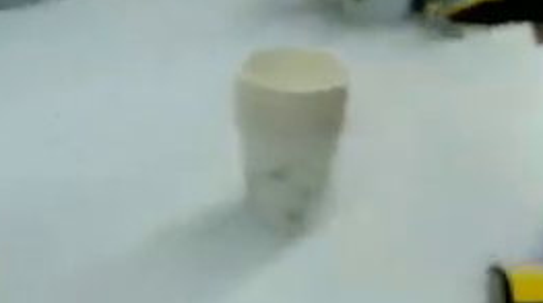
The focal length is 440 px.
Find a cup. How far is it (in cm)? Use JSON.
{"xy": [292, 91], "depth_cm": 23.7}
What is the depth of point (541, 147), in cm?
36.5
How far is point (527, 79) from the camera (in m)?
0.53
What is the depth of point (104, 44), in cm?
67.3
